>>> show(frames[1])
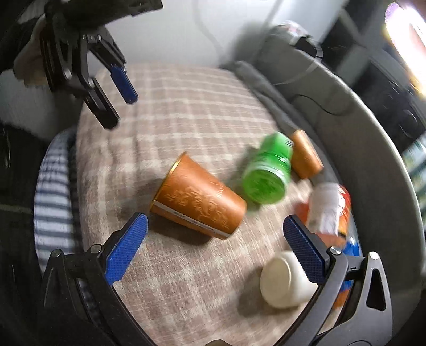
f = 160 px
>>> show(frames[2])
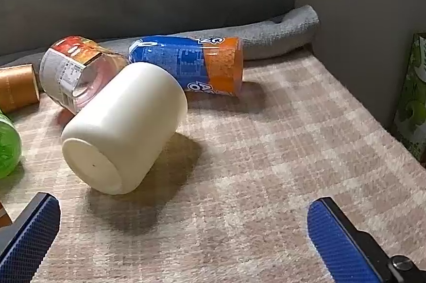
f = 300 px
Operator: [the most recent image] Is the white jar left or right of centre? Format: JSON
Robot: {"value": "left"}
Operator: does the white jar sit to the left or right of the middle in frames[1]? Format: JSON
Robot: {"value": "right"}
